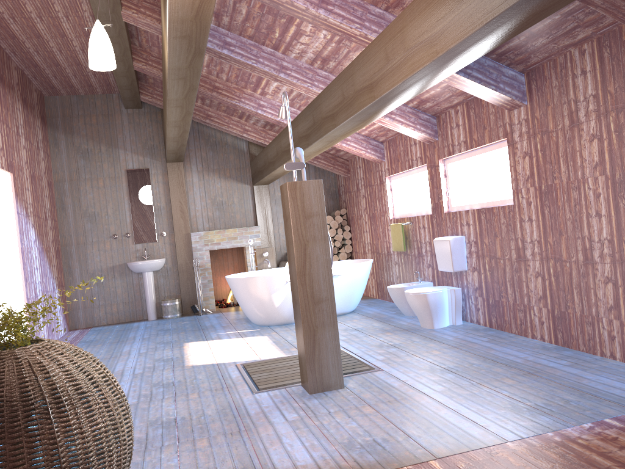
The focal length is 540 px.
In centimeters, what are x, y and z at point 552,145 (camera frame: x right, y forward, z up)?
(185, 416, 68)

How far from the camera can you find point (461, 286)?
574 centimetres

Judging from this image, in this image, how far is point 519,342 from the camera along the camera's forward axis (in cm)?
456

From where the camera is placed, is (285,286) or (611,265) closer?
(611,265)

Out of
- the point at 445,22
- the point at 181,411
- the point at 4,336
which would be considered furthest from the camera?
the point at 181,411

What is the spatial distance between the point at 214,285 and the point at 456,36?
808cm

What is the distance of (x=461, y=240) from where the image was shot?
218 inches

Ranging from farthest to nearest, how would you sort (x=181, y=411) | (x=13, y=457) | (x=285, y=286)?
(x=285, y=286)
(x=181, y=411)
(x=13, y=457)

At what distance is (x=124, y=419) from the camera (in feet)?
8.84

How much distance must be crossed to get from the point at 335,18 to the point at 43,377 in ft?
10.2

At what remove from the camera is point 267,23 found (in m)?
4.92

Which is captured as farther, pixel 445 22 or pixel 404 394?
pixel 404 394

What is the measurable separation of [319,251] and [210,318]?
461cm

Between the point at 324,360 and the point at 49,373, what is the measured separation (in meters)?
1.95

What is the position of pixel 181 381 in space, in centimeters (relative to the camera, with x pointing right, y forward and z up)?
(-108, 447, -122)

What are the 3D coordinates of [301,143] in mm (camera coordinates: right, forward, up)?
(-121, 5820, 975)

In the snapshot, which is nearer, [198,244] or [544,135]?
[544,135]

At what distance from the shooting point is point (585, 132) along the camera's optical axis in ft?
12.6

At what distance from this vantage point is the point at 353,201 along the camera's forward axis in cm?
885

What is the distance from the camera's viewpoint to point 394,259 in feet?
24.3

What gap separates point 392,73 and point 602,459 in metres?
2.42

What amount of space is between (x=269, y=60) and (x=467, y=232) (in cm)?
265

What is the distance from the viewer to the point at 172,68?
13.4 ft
